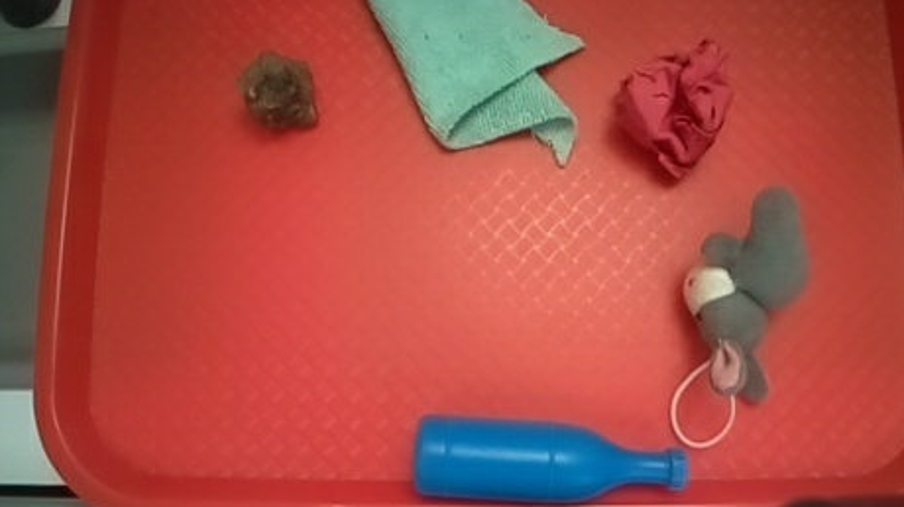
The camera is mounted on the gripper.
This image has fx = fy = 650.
How wide should I open the fingers to get around the rock (centimetres)?
Approximately 3.0 centimeters
How far does the camera sit from the cloth (centimetres)?
Approximately 28.4 centimeters
What distance separates the rock from the camera (centimetres)?
Approximately 26.2 centimeters
